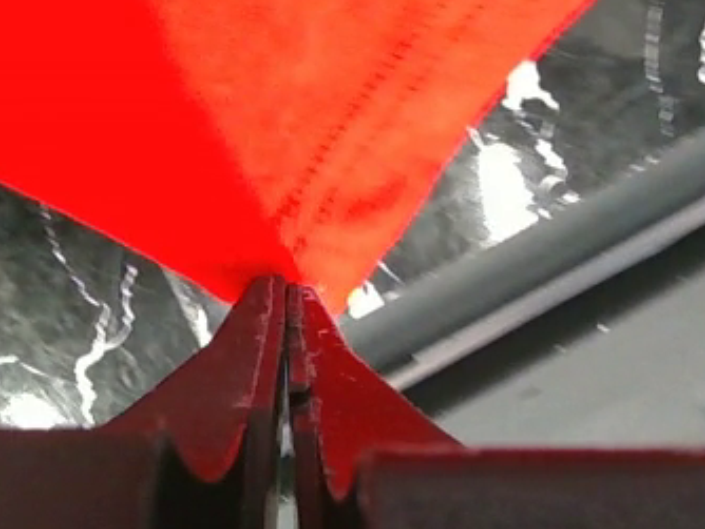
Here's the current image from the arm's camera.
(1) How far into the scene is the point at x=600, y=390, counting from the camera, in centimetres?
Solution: 23.0 cm.
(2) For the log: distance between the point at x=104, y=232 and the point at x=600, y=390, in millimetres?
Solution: 147 mm.
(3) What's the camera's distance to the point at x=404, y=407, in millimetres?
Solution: 94 mm.
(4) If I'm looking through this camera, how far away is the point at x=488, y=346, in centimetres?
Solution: 21.2 cm.
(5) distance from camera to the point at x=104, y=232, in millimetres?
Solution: 140 mm.
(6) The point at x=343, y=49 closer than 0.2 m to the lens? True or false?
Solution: True.
